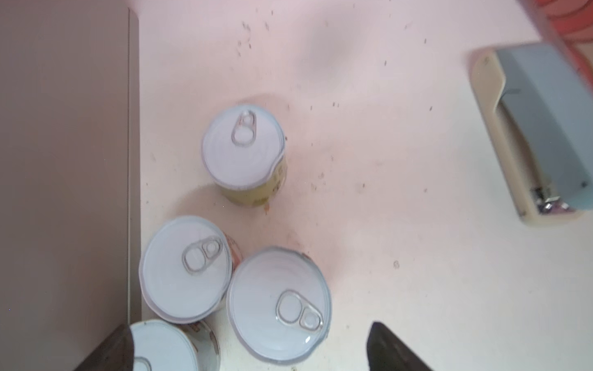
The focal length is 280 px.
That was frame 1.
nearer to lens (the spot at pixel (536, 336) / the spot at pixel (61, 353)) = spot at pixel (61, 353)
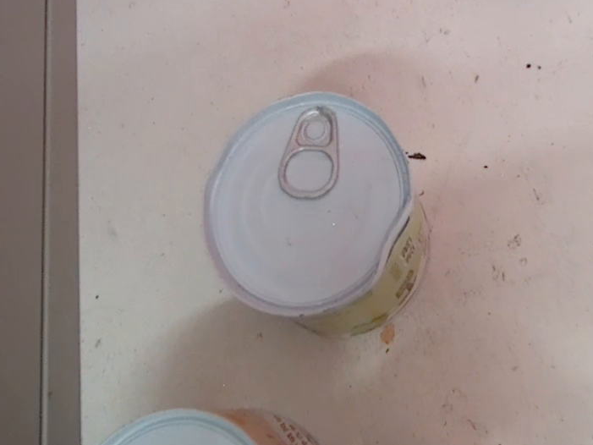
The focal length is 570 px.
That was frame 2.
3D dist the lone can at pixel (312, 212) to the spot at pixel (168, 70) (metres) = 0.153
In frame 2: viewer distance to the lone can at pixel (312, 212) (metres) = 0.196
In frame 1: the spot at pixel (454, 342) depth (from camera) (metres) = 0.254
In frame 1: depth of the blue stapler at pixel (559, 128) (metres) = 0.246
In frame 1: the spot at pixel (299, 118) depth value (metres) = 0.312
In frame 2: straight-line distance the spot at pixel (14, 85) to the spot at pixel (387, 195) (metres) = 0.195
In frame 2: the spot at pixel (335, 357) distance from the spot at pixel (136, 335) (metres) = 0.092
